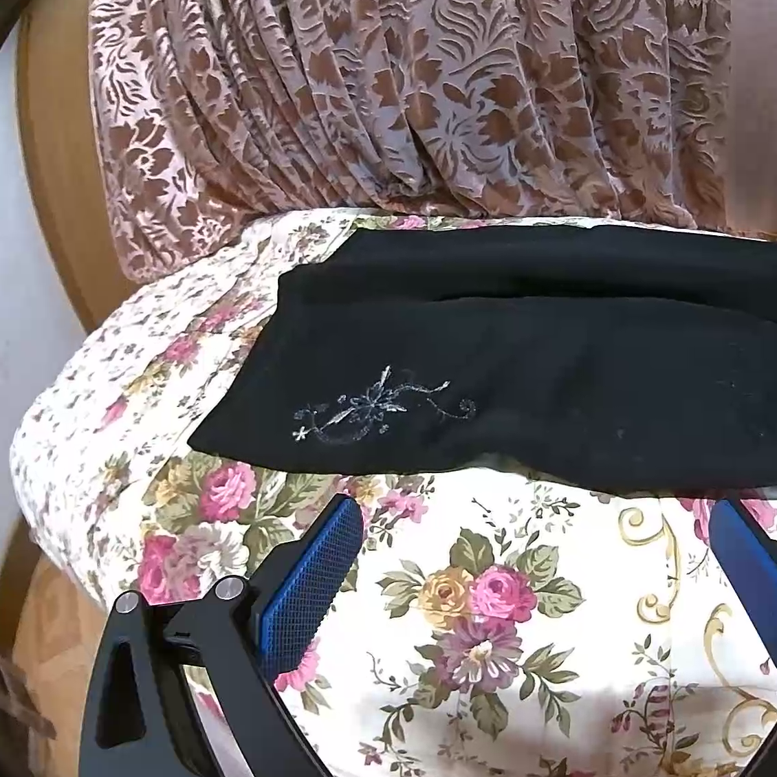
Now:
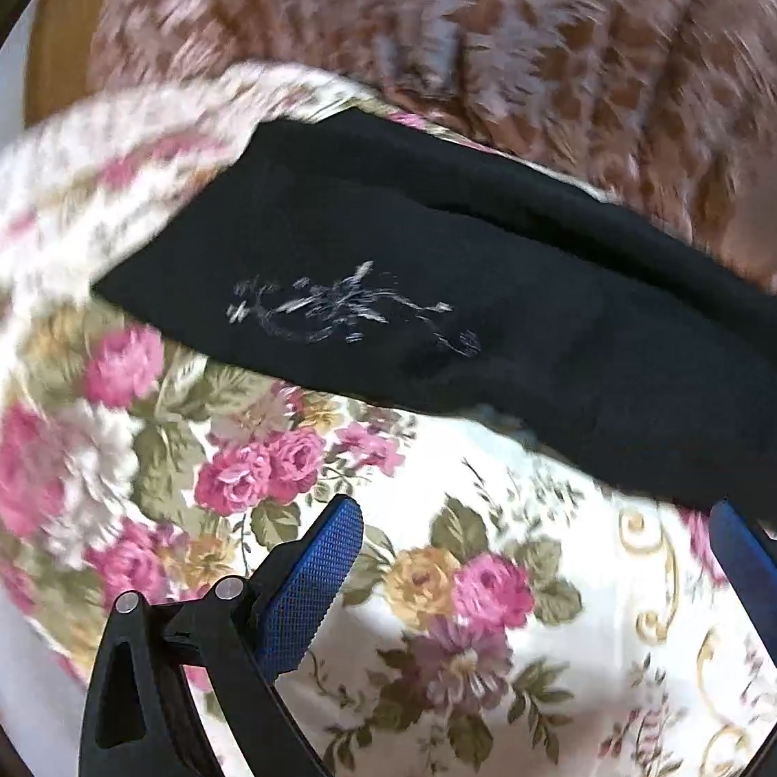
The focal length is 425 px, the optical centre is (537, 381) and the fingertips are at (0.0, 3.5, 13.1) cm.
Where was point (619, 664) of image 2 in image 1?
[622, 645]
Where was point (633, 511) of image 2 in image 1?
[633, 509]
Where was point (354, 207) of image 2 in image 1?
[371, 323]
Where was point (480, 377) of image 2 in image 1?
[481, 432]
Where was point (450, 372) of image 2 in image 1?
[455, 435]
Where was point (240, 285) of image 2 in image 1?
[298, 413]
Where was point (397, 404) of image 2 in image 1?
[421, 470]
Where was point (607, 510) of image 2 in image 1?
[606, 513]
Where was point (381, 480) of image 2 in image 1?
[411, 526]
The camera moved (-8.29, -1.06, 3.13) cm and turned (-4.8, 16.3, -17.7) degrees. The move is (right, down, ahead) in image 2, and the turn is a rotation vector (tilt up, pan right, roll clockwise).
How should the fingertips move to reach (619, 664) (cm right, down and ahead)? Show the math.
In image 1: (622, 645)
Lens distortion: too large to triangulate
Depth by eye ≈ 15.0 cm
Right of the camera ≈ 3.5 cm
Down from the camera ≈ 12.2 cm
Offset = (right, down, depth) − fingertips = (3.5, 12.2, 15.0) − (0.0, 3.5, 13.1) = (3.5, 8.7, 1.9) cm
Between the fingers? no
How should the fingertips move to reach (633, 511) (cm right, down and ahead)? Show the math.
In image 1: (633, 509)
Lens distortion: small
Without the rotation = (633, 509) rotated by (4.8, -16.3, 17.7) degrees = (475, 474)
Disparity in x = 475 − 633 = -158 px
Pixels from centre = 475 − 537 = -62 px
Depth = (focal length × move right − pixels from centre × move ahead) / disparity = (425 × (-8.29) − (-62) × 3.13) / (-158) = (-3523.25 − (-194.06)) / (-158) = -3329.19 / (-158) = 21.1 cm
Right of the camera ≈ 5.1 cm
Down from the camera ≈ 6.8 cm
Offset = (right, down, depth) − fingertips = (5.1, 6.8, 21.1) − (0.0, 3.5, 13.1) = (5.1, 3.3, 8.0) cm
Between the fingers? no
